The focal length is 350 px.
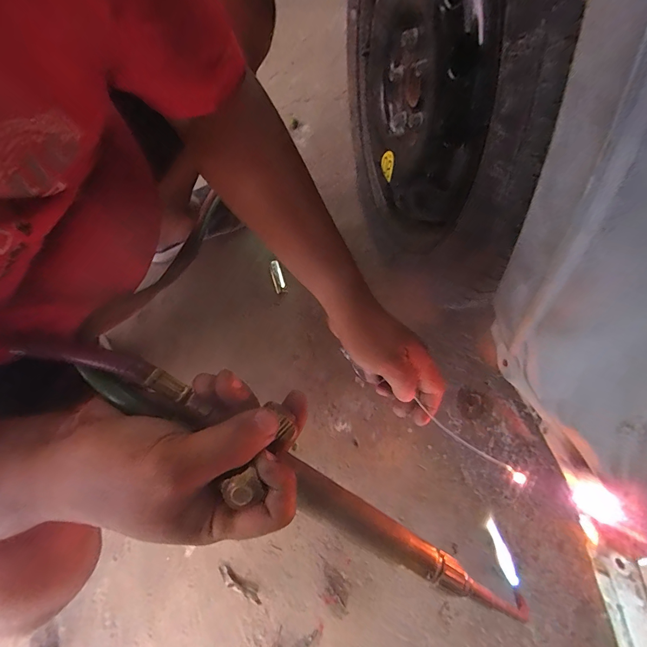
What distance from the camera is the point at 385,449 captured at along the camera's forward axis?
669mm

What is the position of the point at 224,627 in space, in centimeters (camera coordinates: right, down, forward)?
(-16.1, 49.6, 56.6)

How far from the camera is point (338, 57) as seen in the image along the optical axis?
3.477ft

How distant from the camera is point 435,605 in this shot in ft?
1.929

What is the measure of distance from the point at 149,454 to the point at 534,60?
1.192ft

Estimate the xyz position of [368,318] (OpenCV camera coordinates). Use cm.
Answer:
(4.3, -0.4, 33.2)

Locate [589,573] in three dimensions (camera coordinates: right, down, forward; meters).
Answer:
(0.462, 0.434, 0.601)

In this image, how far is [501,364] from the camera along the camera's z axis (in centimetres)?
36.1

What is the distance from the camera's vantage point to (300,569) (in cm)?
59.5

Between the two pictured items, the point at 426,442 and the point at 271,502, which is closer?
the point at 271,502

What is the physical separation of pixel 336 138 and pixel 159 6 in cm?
72.8

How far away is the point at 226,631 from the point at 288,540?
15.9 centimetres

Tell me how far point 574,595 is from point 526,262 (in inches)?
27.07

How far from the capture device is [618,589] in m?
0.309

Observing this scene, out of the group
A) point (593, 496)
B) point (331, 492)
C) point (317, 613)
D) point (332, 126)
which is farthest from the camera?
point (332, 126)

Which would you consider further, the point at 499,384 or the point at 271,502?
the point at 499,384

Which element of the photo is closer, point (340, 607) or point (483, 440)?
point (340, 607)

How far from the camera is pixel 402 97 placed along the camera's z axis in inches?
21.47

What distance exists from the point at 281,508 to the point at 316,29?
4.358 ft

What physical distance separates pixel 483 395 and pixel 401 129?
1.724 ft

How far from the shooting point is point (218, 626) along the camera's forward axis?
0.566 metres

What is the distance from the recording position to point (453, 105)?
1.405ft

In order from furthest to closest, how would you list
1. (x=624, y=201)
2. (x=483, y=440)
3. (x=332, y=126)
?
(x=332, y=126) → (x=483, y=440) → (x=624, y=201)
